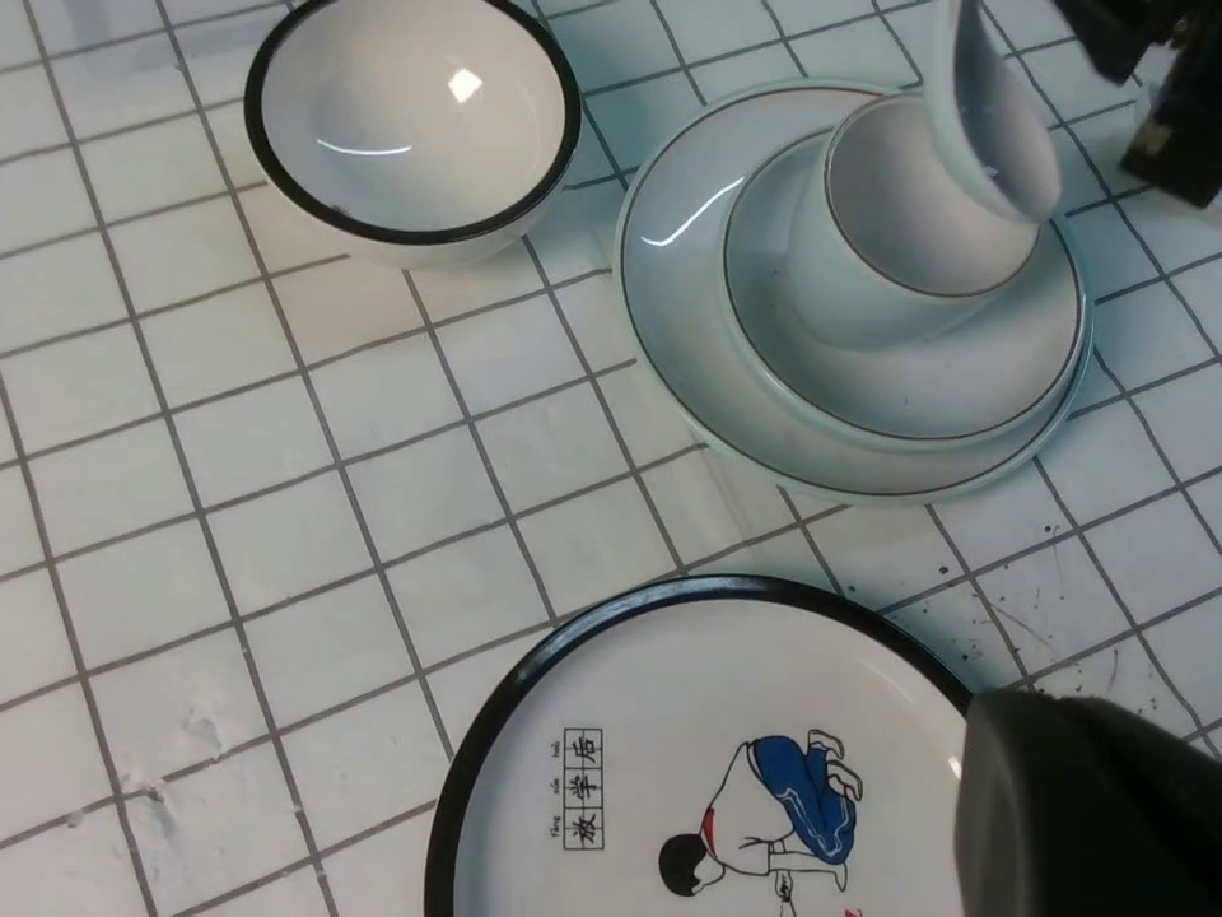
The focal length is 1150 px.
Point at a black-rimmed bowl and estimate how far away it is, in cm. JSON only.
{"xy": [413, 113], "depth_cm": 43.0}
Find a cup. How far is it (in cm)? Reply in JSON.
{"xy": [884, 241], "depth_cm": 38.1}
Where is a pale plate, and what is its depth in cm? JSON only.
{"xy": [681, 320], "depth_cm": 42.5}
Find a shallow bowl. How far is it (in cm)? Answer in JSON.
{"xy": [946, 381], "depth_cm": 41.6}
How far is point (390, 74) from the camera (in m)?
0.426
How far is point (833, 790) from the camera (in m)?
0.373
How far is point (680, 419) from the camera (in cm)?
42.1
